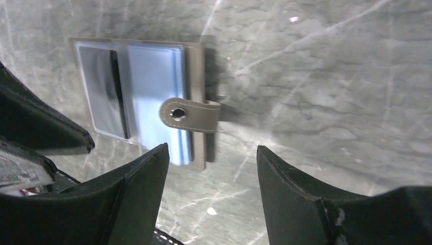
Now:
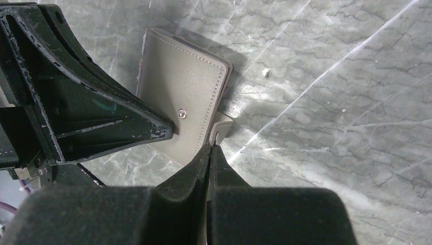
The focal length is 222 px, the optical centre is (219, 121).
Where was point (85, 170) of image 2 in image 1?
[71, 178]
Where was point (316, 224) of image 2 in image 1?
on the gripper
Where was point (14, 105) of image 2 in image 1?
moved
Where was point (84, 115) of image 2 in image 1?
moved
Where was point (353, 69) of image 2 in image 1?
[222, 19]
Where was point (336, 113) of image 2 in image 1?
[224, 62]
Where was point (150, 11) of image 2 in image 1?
[73, 19]
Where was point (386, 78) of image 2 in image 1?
[247, 19]
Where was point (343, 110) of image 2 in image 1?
[228, 58]
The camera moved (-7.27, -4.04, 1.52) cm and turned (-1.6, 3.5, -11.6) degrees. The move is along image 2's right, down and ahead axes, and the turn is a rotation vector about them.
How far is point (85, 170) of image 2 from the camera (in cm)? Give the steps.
Match in image 1: (71, 178)
Lens distortion: small
Corrected for the turn = (71, 178) rotated by (1.6, -3.5, 11.6) degrees = (43, 140)
Shift in x = 43 − 85 = -42 px
Pixels from centre = 43 − 219 = -176 px
Depth = (focal length × move right − pixels from centre × move ahead) ÷ shift = (222 × (-7.27) − (-176) × 1.52) ÷ (-42) = (-1613.94 − (-267.52)) ÷ (-42) = -1346.42 ÷ (-42) = 32.1 cm
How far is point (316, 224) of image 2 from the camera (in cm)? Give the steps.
Match in image 1: it moves with the camera, so can't triangulate
Depth by eye ≈ 3.0 cm
